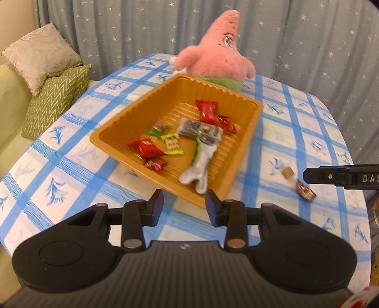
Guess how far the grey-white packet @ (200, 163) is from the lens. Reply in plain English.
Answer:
The distance between the lens and the grey-white packet @ (200, 163) is 10.8 inches.
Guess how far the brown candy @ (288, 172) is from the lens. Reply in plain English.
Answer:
The distance between the lens and the brown candy @ (288, 172) is 11.5 inches.
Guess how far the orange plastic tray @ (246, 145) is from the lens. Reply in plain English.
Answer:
The distance between the lens and the orange plastic tray @ (246, 145) is 10.0 inches.
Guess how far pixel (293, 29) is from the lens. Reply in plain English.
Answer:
The distance between the lens and pixel (293, 29) is 19.9 inches.
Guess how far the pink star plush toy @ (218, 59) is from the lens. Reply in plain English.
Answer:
The distance between the lens and the pink star plush toy @ (218, 59) is 14.7 inches.
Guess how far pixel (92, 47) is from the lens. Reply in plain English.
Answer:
The distance between the lens and pixel (92, 47) is 33.7 inches.
